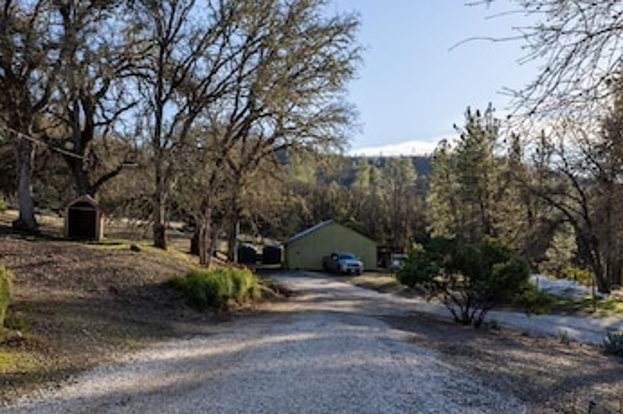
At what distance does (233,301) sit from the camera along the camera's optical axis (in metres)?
16.8

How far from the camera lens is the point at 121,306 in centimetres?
1314

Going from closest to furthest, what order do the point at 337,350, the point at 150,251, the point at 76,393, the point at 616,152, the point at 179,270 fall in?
the point at 616,152 < the point at 76,393 < the point at 337,350 < the point at 179,270 < the point at 150,251

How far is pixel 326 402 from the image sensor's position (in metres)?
5.52

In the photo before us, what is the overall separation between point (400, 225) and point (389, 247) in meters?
2.87

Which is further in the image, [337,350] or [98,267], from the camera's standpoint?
[98,267]

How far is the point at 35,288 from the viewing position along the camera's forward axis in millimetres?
12682

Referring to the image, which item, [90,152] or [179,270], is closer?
[179,270]

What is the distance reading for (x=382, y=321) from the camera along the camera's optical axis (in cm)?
1410

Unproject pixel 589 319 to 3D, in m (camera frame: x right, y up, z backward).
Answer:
(10.25, -4.23, -23.45)

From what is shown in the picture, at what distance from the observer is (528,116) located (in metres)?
3.91

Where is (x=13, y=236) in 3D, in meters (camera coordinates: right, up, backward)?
(-10.45, -1.04, -20.68)

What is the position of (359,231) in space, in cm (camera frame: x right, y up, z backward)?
(377, -206, -5048)

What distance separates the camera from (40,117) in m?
25.8

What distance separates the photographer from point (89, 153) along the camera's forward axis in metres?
28.0

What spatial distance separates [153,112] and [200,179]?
3.31m

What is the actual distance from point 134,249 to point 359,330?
12184 millimetres

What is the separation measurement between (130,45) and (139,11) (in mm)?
1583

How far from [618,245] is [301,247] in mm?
36980

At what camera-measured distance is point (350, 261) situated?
1651 inches

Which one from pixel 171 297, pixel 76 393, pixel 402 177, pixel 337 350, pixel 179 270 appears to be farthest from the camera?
pixel 402 177

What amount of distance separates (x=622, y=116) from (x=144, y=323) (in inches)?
397
